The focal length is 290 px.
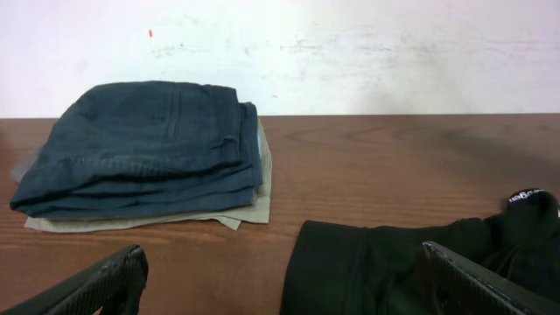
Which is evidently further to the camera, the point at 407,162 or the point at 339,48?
the point at 339,48

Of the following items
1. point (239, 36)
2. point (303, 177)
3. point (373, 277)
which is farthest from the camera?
point (239, 36)

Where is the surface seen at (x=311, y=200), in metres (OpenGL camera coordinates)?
(0.038, -0.057, -0.376)

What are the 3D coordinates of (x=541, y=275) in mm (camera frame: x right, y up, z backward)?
(248, -112, -270)

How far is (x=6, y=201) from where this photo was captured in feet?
1.193

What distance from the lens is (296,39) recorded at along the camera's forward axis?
1.763ft

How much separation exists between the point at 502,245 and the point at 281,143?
0.338 metres

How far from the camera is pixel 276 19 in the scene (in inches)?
20.42

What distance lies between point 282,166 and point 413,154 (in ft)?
0.748

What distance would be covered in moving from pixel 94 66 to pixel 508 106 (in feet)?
2.877

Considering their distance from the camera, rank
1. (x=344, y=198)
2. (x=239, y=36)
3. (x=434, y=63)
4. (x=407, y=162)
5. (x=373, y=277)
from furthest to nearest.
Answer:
(x=434, y=63) > (x=239, y=36) > (x=407, y=162) > (x=344, y=198) > (x=373, y=277)

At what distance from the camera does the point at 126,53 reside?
21.04 inches

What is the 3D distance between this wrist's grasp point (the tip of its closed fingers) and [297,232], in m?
0.240

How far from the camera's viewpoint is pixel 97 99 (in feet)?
1.369

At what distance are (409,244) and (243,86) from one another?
420 mm

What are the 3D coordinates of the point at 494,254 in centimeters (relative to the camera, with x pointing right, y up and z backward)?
(22.3, -10.1, -29.4)

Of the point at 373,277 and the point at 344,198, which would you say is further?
the point at 344,198

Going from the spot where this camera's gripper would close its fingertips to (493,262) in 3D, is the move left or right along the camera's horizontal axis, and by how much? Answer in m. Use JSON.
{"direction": "right", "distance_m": 0.214}

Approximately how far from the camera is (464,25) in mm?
541

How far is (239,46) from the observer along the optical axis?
21.19 inches

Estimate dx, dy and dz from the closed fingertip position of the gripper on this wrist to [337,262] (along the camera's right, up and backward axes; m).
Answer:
(0.057, -0.073, -0.194)

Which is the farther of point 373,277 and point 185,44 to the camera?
point 185,44

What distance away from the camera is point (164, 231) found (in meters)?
0.326

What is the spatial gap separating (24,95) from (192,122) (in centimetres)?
42.8

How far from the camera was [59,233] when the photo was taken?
31.9 cm

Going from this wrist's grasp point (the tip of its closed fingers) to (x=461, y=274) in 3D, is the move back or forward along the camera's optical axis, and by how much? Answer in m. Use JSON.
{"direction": "back", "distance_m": 0.023}

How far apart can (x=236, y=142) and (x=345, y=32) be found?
0.330m
